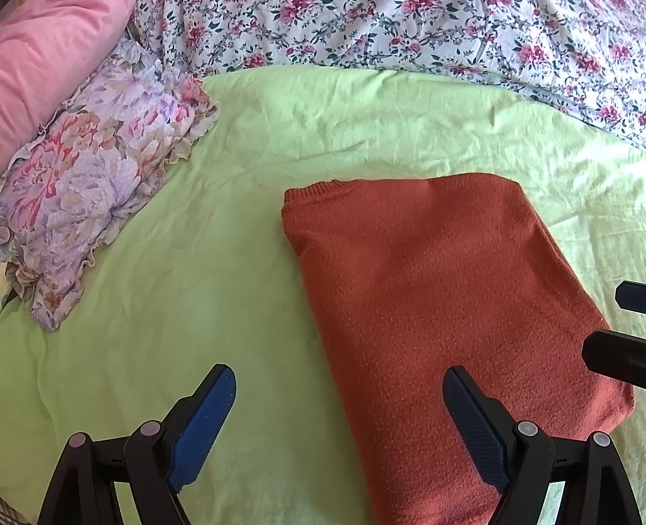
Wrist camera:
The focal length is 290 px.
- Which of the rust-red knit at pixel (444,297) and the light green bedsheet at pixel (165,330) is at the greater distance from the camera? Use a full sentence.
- Of the rust-red knit at pixel (444,297) and the light green bedsheet at pixel (165,330), the camera is farther from the light green bedsheet.
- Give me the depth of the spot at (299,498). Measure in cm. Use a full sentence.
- The image puts the spot at (299,498) at a depth of 15.2 centimeters.
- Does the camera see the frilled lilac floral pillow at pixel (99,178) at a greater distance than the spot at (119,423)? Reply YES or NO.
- YES
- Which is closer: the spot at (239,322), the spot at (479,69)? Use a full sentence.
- Comparing how far the spot at (239,322) and the spot at (479,69) are from the camera, the nearer is the spot at (239,322).
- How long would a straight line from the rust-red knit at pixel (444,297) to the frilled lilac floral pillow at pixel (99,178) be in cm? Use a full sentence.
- The distance from the rust-red knit at pixel (444,297) to the frilled lilac floral pillow at pixel (99,178) is 43.6 centimeters.
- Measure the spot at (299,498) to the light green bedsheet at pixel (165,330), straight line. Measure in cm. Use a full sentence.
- The estimated distance from the light green bedsheet at pixel (165,330) to the spot at (299,498) is 18.5 centimeters.
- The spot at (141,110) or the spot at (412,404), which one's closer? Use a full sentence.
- Between the spot at (412,404) and the spot at (141,110), the lens is nearest to the spot at (412,404).
